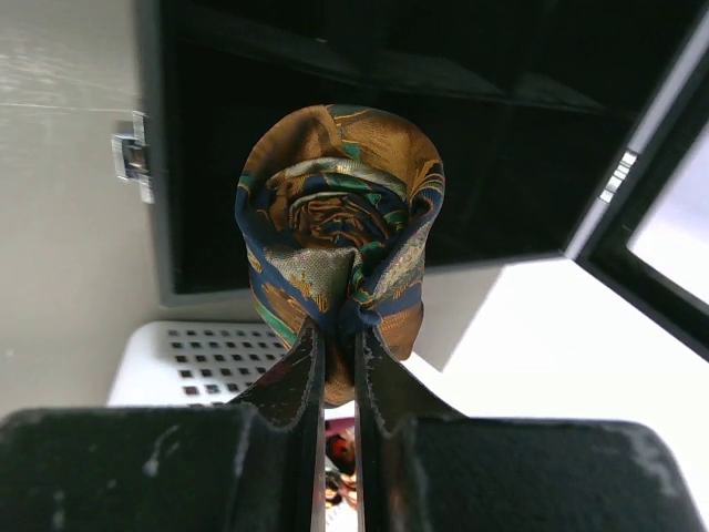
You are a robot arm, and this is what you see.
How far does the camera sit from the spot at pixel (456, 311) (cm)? about 41.7 cm
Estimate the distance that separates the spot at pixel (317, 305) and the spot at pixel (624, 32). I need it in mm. about 218 mm
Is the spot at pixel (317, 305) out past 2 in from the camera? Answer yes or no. yes
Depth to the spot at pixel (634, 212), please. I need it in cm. about 25.9 cm
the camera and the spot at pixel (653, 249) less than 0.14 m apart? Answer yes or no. no
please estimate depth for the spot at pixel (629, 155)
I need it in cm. about 24.5 cm
